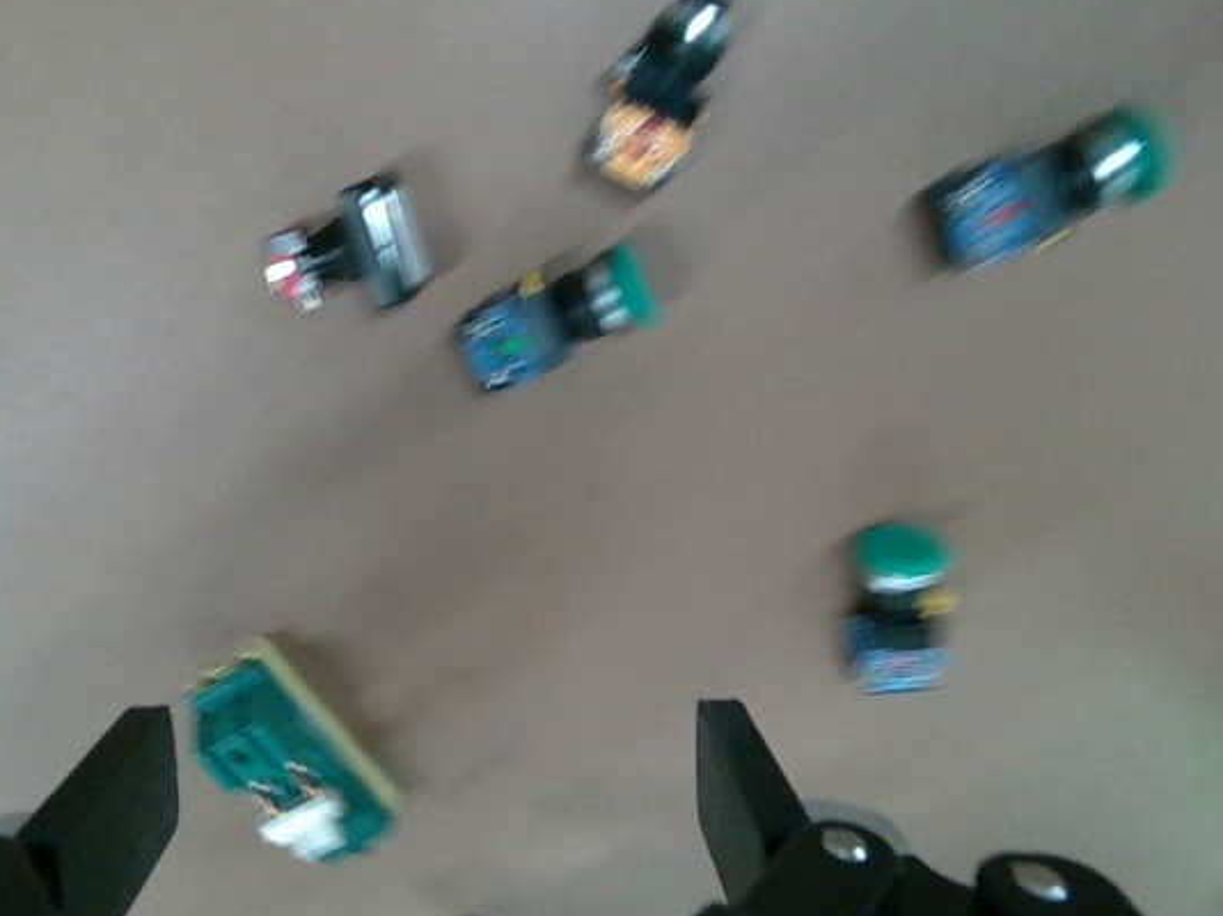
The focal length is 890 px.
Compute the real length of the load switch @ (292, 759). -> around 12 centimetres
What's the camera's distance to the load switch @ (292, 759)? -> Its depth is about 42 centimetres.
